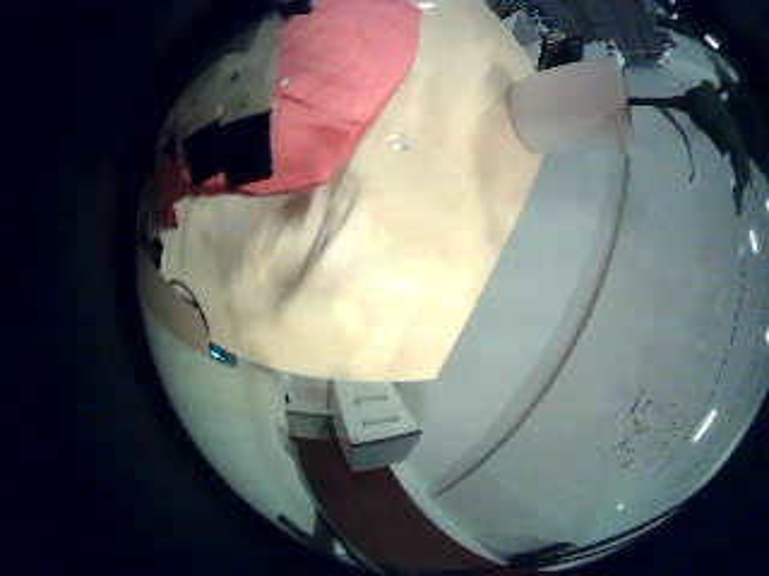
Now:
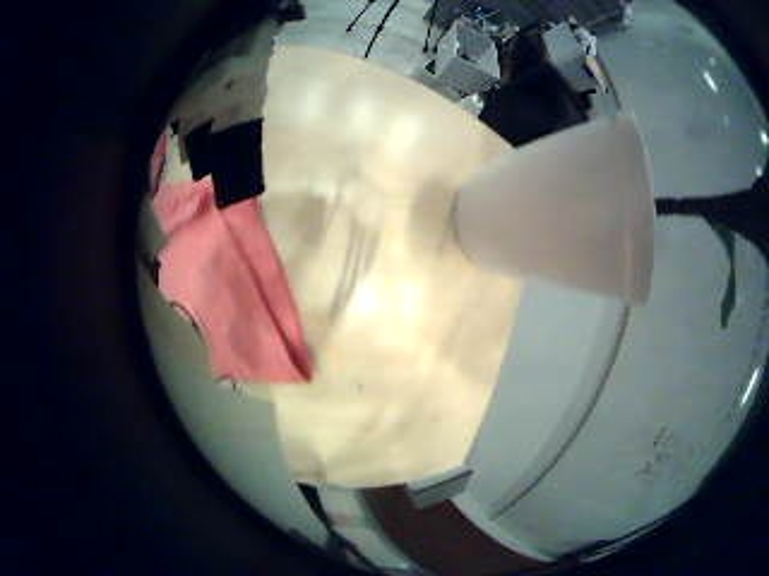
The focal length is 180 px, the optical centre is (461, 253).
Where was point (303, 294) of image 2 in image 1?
[411, 62]
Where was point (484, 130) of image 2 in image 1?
[531, 68]
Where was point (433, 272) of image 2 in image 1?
[489, 110]
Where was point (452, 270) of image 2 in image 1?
[499, 118]
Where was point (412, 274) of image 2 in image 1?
[477, 100]
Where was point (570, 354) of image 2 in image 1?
[548, 300]
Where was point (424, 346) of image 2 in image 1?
[466, 155]
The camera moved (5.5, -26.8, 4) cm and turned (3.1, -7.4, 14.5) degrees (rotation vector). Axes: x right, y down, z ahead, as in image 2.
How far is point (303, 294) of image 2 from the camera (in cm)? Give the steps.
Same point in image 1: (411, 62)
Lens distortion: too large to triangulate
Depth by eye: about 14.5 cm
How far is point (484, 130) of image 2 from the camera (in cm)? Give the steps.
Same point in image 1: (531, 68)
Lens distortion: too large to triangulate
Depth by eye: about 25.9 cm
